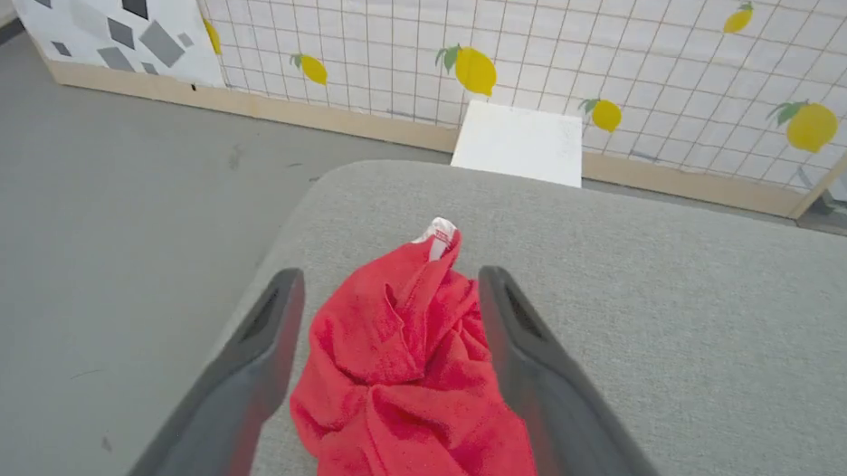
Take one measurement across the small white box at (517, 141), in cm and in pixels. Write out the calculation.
True size ≈ 21.7 cm
Opposite edges: (460, 131), (582, 153)
Apparent size = √((582 − 460)² + (153 − 131)²) = 124 px
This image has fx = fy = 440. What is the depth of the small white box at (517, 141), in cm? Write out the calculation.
Distance = focal length × true size ÷ apparent size = 440 × 21.7 ÷ 124 = 77.0 cm
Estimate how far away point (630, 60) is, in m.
0.736
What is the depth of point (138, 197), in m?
0.927
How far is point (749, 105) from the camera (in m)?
0.726
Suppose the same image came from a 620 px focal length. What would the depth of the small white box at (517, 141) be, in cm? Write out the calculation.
Distance = focal length × true size ÷ apparent size = 620 × 21.7 ÷ 124 = 108.5 cm
